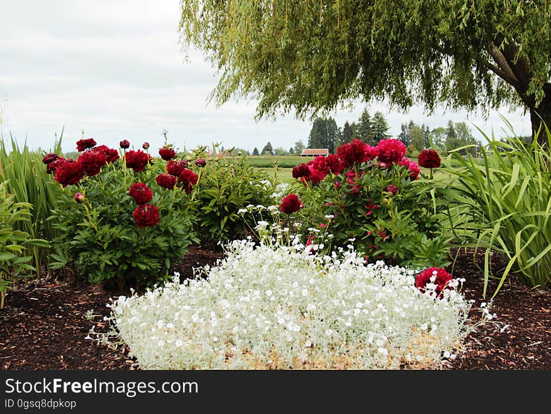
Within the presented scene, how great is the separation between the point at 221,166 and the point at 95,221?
206 cm

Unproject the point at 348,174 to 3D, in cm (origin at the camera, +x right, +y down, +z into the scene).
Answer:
(59, -26, 402)

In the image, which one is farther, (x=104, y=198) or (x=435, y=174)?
(x=435, y=174)

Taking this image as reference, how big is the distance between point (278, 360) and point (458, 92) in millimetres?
11835

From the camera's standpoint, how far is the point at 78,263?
141 inches

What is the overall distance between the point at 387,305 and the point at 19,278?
289 centimetres

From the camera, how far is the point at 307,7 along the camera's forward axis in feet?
28.2

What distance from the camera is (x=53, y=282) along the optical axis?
3924 mm

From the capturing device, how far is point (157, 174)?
14.8ft

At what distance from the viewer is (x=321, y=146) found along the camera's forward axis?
15041mm

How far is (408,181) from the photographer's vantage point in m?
4.15

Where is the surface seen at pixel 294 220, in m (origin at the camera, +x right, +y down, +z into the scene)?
(0.19, 0.14, 5.08)

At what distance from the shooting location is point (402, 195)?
399cm

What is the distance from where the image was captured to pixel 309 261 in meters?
3.72

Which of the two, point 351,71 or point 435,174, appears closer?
point 435,174

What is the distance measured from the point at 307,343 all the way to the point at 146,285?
1.82 m

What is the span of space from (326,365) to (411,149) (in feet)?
26.7

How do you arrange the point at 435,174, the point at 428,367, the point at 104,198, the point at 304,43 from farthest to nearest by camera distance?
the point at 304,43
the point at 435,174
the point at 104,198
the point at 428,367

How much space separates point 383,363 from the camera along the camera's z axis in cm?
252

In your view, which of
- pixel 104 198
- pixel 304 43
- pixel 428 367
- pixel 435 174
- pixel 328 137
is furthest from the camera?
pixel 328 137

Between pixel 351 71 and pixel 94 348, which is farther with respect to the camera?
pixel 351 71

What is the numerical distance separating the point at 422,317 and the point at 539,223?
1556 millimetres

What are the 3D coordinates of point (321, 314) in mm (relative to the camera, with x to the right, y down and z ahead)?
(259, 610, 2823)
